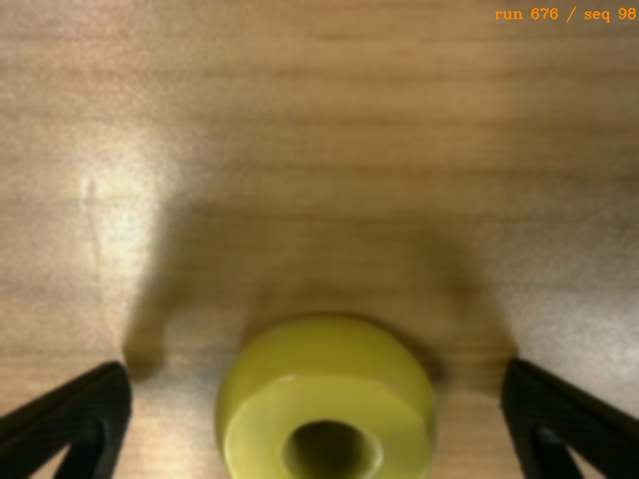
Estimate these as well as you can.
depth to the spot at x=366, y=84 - 72 mm
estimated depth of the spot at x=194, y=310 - 91 mm
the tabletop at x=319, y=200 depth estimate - 80 mm
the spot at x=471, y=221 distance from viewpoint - 81 mm
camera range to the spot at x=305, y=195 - 80 mm
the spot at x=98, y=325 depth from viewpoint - 94 mm
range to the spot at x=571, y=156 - 75 mm
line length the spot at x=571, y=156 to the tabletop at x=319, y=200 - 50 mm
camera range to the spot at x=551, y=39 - 68 mm
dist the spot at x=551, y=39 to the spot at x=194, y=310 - 90 mm
